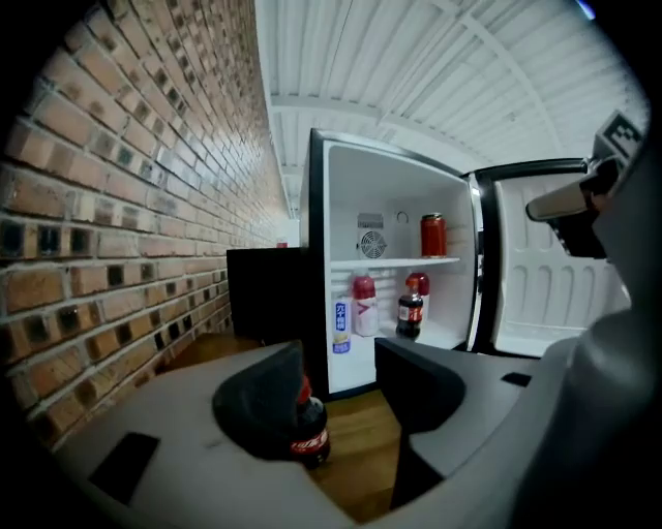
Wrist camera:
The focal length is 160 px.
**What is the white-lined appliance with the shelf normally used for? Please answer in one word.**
Cooling

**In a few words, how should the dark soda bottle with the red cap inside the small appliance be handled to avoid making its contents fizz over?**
Grip gently and avoid shaking.

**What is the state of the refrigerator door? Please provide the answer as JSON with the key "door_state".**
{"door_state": "open"}

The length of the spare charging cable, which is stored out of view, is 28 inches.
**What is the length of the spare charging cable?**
28 inches

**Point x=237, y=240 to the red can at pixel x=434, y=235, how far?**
That's roughly 38.1 in.

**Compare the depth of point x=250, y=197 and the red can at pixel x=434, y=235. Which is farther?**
My answer is point x=250, y=197.

